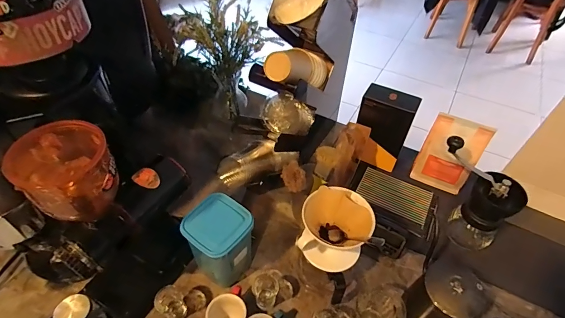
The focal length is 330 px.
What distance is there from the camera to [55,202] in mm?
380

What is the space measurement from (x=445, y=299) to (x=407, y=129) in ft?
1.198

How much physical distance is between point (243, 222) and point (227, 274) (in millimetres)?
132

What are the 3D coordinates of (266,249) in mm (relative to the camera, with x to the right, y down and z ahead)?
(-34, 192, 709)

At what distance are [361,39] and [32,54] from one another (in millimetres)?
2661

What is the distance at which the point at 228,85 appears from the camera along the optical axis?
2.834ft

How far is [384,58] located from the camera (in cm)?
266.8

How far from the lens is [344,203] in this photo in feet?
1.816

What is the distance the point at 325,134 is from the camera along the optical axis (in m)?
0.925

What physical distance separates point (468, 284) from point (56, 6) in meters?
0.668

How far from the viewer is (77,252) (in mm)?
465

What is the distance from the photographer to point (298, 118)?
0.698 m

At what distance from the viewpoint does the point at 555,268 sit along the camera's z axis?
0.754 m

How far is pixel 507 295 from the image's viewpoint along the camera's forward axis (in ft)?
2.099

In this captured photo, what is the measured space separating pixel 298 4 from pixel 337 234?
15.22 inches

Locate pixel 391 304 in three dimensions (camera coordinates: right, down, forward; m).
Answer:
(0.192, 0.257, 0.593)

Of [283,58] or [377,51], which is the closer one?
[283,58]

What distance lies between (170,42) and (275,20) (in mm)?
529

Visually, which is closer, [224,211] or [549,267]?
[224,211]

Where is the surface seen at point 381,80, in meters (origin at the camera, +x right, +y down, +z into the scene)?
(0.747, -0.595, 2.524)

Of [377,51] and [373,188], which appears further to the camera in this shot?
[377,51]

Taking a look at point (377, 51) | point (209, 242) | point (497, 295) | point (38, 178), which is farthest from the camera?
point (377, 51)

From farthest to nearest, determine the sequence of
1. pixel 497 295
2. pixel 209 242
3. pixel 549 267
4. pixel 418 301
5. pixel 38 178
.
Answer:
pixel 549 267, pixel 497 295, pixel 418 301, pixel 209 242, pixel 38 178
